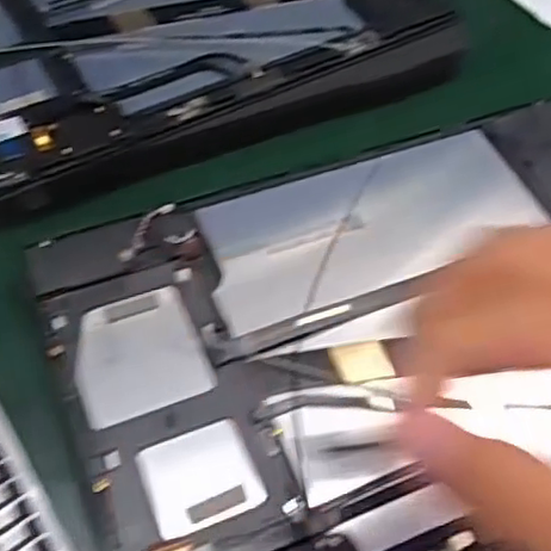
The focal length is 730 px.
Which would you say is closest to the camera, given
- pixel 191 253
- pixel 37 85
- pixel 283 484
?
pixel 283 484

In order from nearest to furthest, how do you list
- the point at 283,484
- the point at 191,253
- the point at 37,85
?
the point at 283,484 → the point at 191,253 → the point at 37,85

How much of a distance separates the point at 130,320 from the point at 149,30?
5.77 inches

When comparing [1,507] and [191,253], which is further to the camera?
[191,253]

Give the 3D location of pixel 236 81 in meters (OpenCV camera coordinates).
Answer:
(-0.018, -0.085, 0.313)

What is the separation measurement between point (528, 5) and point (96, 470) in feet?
1.127

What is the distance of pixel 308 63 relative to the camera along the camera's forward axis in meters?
0.325

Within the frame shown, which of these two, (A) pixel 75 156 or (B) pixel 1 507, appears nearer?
(B) pixel 1 507

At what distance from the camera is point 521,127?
12.62 inches

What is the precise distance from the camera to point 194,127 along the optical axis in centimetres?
29.6

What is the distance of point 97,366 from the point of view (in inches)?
9.42

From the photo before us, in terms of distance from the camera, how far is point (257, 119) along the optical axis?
12.24 inches

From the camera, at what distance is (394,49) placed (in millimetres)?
337

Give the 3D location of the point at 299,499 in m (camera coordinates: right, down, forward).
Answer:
(0.006, 0.066, 0.227)

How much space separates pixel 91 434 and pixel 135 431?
0.014 m

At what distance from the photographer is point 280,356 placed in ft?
0.810

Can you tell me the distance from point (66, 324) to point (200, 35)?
0.155m

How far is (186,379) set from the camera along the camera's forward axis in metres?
0.242

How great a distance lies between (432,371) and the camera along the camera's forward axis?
0.157m

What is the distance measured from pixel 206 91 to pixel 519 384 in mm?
202

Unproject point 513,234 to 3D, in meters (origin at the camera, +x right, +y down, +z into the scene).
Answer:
(0.049, -0.009, 0.163)
